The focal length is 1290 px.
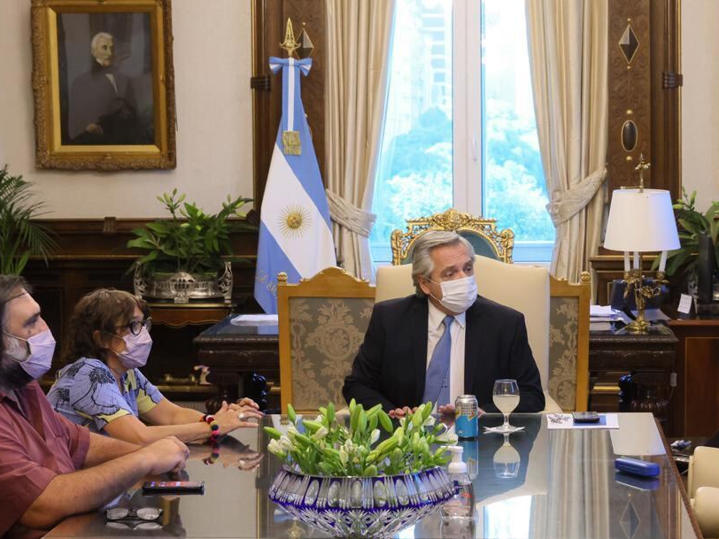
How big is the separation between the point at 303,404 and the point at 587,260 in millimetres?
3125

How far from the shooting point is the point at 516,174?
27.2ft

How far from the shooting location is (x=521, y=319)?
461 centimetres

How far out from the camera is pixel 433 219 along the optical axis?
6.66m

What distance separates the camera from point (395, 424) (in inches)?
159

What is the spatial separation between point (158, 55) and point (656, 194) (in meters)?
3.53

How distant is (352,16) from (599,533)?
5.77m

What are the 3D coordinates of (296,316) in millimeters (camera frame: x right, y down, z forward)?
(-266, 197, 5425)

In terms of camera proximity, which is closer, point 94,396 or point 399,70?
point 94,396

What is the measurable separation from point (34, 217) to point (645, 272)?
154 inches

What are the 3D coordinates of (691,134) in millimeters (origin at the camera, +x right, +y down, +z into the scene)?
(2075, -845, 7948)

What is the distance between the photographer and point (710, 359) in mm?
6500

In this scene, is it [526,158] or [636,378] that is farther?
[526,158]

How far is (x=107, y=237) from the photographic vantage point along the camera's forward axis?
831 cm

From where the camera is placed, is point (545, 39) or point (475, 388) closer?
point (475, 388)

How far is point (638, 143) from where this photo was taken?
791 centimetres

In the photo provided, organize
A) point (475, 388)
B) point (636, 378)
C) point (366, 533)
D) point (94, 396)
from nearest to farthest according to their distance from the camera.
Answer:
point (366, 533), point (94, 396), point (475, 388), point (636, 378)

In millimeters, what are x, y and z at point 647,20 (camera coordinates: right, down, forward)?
(1784, -1541, 7884)

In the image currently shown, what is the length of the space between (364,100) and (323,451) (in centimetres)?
586

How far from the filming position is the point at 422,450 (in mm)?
2454

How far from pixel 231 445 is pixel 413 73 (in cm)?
493

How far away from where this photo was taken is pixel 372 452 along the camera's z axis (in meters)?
2.40

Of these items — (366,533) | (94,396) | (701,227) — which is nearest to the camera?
(366,533)
